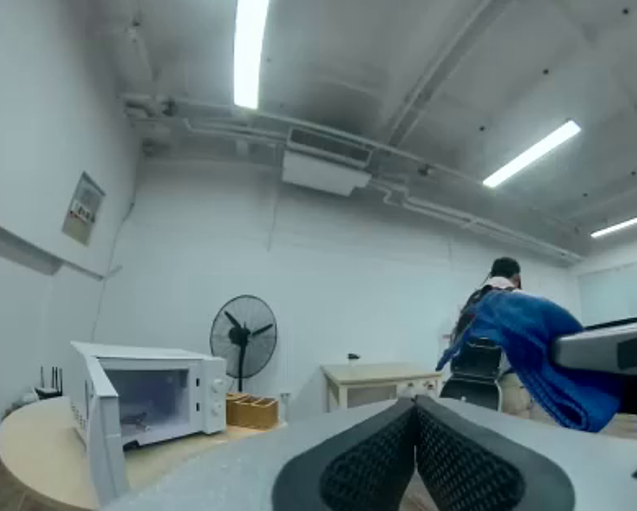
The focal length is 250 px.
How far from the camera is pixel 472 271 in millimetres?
3439

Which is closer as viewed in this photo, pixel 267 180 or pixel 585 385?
pixel 585 385

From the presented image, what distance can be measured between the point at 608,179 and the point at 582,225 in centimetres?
173.5

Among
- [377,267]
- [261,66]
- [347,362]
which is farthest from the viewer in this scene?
[377,267]

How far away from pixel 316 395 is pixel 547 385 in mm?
2905

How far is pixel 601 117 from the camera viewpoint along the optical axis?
1.516 m

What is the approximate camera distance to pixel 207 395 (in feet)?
2.457

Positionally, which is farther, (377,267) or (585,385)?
(377,267)

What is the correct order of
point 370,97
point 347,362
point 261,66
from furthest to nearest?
point 347,362 > point 370,97 > point 261,66

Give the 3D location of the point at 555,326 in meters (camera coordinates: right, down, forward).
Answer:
(0.169, 0.052, 0.121)

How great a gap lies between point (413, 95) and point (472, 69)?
0.718 meters

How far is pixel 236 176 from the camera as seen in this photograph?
3.192 metres

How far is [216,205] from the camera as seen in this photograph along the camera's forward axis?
305.4 cm

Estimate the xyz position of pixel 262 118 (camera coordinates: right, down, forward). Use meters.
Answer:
(-0.690, -1.521, 2.766)

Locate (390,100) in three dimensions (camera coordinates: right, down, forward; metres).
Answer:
(0.655, -1.660, 2.356)

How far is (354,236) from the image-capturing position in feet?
10.622

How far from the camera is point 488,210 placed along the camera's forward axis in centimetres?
339.8

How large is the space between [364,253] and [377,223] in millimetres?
487

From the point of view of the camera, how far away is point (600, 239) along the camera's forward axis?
3.161 metres

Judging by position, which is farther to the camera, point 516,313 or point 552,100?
point 552,100

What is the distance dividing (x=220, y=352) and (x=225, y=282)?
838 mm

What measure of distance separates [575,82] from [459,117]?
141.0 cm

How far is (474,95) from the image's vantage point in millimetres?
2117
